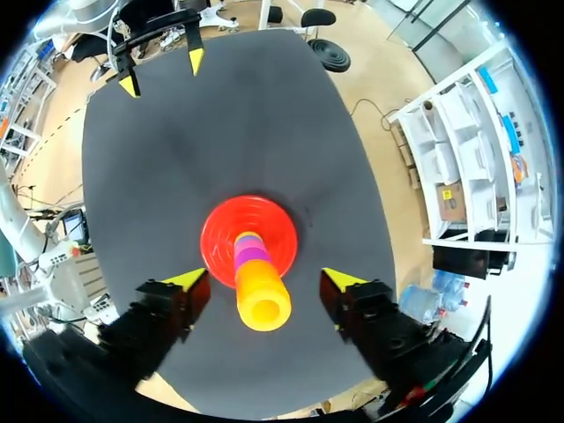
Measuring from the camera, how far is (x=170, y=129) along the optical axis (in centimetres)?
32.4

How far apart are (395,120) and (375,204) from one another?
1.255 metres

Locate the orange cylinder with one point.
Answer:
[263, 300]

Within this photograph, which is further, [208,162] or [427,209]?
[427,209]

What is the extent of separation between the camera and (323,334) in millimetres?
334

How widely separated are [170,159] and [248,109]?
0.187m

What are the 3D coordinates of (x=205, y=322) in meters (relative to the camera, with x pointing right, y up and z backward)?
(-0.133, -0.235, -0.307)

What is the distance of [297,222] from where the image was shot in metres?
0.343

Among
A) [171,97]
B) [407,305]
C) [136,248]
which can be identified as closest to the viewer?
[136,248]

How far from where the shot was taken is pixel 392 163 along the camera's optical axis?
46.50 inches

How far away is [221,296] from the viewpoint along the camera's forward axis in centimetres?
31.6

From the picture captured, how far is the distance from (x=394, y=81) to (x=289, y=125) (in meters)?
1.845

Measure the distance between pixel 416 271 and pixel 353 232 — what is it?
1.447 m

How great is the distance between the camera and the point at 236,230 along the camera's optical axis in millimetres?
306

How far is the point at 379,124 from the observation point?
118.8cm

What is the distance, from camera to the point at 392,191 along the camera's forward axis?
1.170 meters

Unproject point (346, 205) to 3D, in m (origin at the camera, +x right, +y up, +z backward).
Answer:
(0.152, 0.000, -0.356)
